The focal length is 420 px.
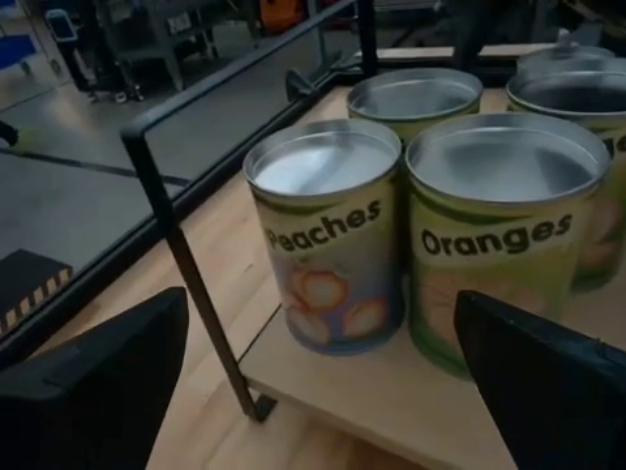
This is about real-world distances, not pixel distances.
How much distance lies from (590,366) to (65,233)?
229.8cm

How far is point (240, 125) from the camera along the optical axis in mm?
2645

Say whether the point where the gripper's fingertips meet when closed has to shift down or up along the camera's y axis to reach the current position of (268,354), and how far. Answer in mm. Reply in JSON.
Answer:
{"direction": "down", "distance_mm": 44}

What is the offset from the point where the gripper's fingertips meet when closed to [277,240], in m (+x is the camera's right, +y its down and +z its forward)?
(-0.021, -0.018, 0.072)

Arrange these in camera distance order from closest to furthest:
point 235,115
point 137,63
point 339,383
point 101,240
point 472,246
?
point 472,246 < point 339,383 < point 101,240 < point 235,115 < point 137,63

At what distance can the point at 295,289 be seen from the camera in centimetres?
19.6

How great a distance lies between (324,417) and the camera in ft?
0.66

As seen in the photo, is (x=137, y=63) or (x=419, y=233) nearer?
(x=419, y=233)

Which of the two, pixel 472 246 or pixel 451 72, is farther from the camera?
pixel 451 72

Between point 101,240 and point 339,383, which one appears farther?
point 101,240

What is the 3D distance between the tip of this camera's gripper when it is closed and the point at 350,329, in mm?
98

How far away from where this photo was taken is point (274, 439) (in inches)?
9.25

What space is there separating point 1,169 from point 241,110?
1.68 meters

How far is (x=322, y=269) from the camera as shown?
0.18 meters

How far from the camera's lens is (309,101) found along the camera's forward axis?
0.60 m

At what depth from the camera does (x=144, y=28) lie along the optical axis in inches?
128.48

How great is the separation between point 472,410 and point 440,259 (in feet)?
0.24

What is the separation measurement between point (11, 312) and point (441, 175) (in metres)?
1.92

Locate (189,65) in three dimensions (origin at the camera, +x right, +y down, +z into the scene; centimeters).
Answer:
(-111.2, -152.0, 375.5)

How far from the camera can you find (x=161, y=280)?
35.2 centimetres

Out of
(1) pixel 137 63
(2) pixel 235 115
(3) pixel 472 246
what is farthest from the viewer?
(1) pixel 137 63

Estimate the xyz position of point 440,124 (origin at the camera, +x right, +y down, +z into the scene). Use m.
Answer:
(0.052, -0.045, 0.175)

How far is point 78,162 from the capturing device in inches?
104.14

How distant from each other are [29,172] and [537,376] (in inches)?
125.58

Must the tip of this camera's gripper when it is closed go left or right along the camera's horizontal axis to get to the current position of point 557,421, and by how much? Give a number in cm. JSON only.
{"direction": "right", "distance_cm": 3.8}

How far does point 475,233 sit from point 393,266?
0.161 ft

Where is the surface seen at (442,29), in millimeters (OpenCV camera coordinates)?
(844, -1341, 2795)
